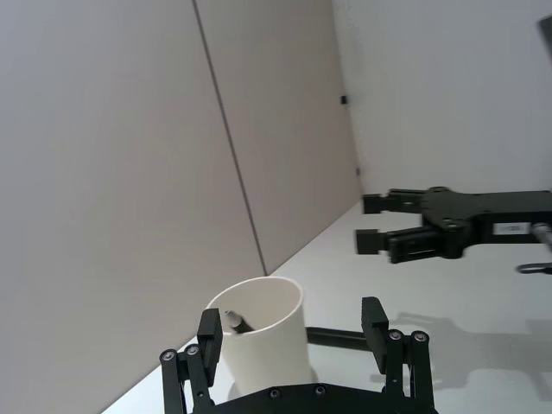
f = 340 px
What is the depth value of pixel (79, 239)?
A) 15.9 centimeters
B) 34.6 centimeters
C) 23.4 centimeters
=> B) 34.6 centimeters
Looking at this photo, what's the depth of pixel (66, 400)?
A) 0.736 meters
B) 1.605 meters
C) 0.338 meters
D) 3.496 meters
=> C) 0.338 meters
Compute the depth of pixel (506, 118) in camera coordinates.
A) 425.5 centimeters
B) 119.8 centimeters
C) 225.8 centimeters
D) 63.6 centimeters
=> D) 63.6 centimeters
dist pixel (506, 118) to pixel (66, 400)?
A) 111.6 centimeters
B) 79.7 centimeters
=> B) 79.7 centimeters
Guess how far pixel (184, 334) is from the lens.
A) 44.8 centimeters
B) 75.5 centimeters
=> A) 44.8 centimeters
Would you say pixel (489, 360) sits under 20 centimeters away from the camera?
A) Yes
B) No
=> B) No
